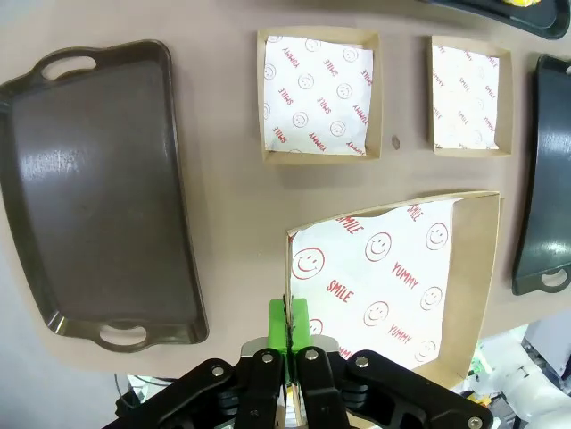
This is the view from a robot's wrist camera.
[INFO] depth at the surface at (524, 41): 12.8 inches.
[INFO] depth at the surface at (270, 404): 3.0 inches.
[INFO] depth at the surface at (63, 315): 16.7 inches.
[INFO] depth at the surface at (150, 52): 11.9 inches.
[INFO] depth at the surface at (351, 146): 14.4 inches.
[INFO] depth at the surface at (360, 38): 12.7 inches.
